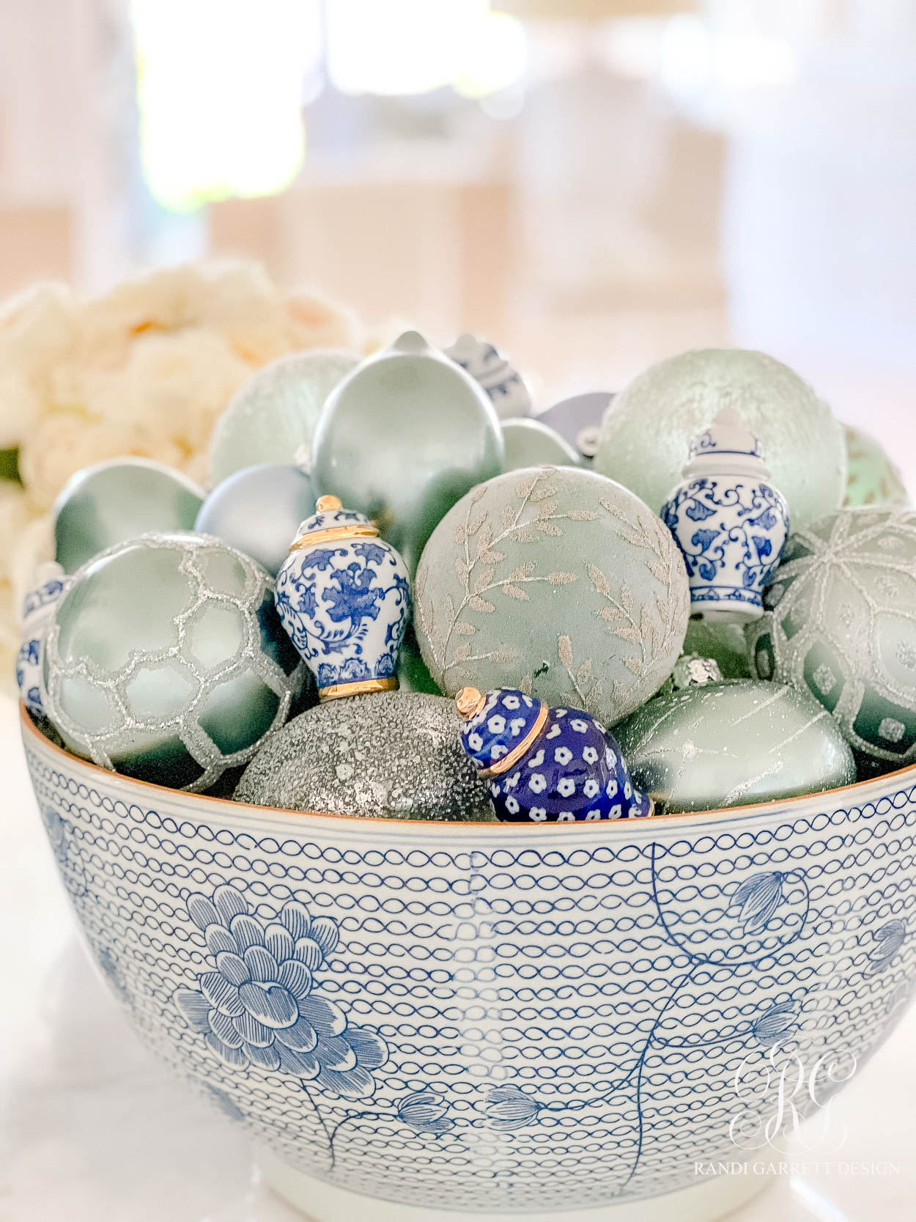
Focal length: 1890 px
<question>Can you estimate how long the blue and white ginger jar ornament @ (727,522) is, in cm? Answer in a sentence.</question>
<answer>It comes to about 6.7 cm.</answer>
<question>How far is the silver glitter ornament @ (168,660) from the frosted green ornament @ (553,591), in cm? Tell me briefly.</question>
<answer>Around 11.9 cm, point to point.</answer>
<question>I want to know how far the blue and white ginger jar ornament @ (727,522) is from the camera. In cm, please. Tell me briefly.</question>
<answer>Maybe 59.0 cm.</answer>
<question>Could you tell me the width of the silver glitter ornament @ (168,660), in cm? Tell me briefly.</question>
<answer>Around 7.9 cm, I'd say.</answer>
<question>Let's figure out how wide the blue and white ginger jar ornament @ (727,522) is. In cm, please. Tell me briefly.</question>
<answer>Maybe 3.9 cm.</answer>
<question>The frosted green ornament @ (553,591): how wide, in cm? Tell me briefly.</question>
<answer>The frosted green ornament @ (553,591): about 8.1 cm.</answer>
